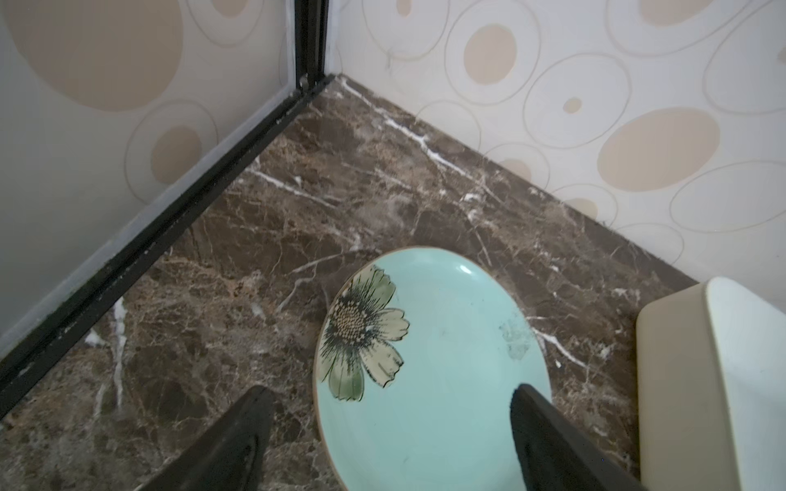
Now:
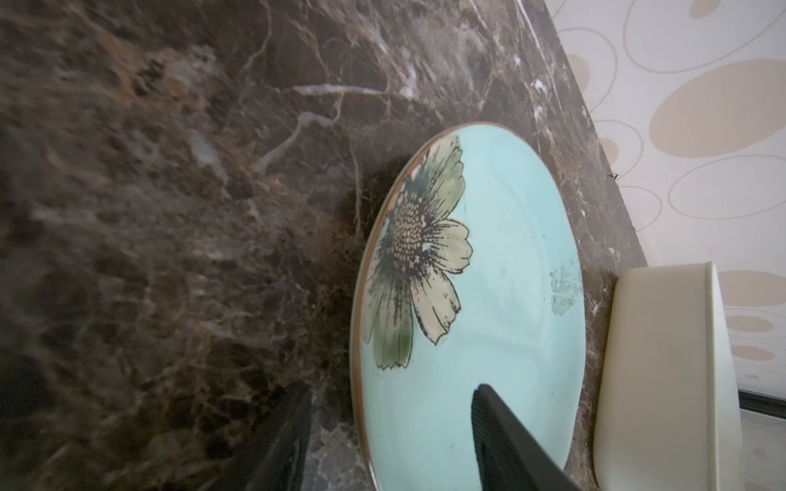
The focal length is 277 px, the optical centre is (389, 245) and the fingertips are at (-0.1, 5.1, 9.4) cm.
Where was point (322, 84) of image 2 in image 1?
[306, 263]
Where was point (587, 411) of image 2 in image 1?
[621, 464]
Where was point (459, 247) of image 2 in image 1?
[396, 324]
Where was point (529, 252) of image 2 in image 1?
[470, 315]
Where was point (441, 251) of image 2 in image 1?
[382, 329]
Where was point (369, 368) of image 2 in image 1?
[326, 397]
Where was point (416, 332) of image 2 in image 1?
[367, 379]
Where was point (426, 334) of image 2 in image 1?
[374, 380]
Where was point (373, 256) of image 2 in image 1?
[322, 338]
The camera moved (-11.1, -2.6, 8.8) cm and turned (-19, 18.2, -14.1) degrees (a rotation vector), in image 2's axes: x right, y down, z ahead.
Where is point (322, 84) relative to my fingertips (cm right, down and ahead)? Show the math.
Match in image 1: (306, 263)
Lens distortion: small
Without the rotation = (306, 263) rotated by (19, -18.2, 14.1) degrees = (199, 125)
Shift in x = 199 − 322 = -123 px
Pixels from centre = 199 − 389 = -190 px
Depth = (focal length × move right − pixels from centre × move ahead) ÷ shift = (277 × (-11.1) − (-190) × 8.8) ÷ (-123) = (-3074.7 − (-1672)) ÷ (-123) = -1402.7 ÷ (-123) = 11.4 cm
Right of the camera ≈ -2.8 cm
Down from the camera ≈ -6.2 cm
From the fingertips = (right, down, depth) − fingertips = (-2.8, -6.2, 11.4) − (-0.1, 5.1, 9.4) = (-2.7, -11.3, 2.0) cm
Is that point where the fingertips would close? no
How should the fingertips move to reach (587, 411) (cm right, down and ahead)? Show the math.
Match in image 1: (621, 464)
Lens distortion: small
Without the rotation = (621, 464) rotated by (19, -18.2, 14.1) degrees = (444, 348)
Shift in x = 444 − 587 = -143 px
Pixels from centre = 444 − 389 = 55 px
Depth = (focal length × move right − pixels from centre × move ahead) ÷ shift = (277 × (-11.1) − 55 × 8.8) ÷ (-143) = (-3074.7 − 484) ÷ (-143) = -3558.7 ÷ (-143) = 24.9 cm
Right of the camera ≈ 17.9 cm
Down from the camera ≈ 14.1 cm
From the fingertips = (right, down, depth) − fingertips = (17.9, 14.1, 24.9) − (-0.1, 5.1, 9.4) = (18.0, 9.0, 15.5) cm
Is that point where the fingertips would close? no
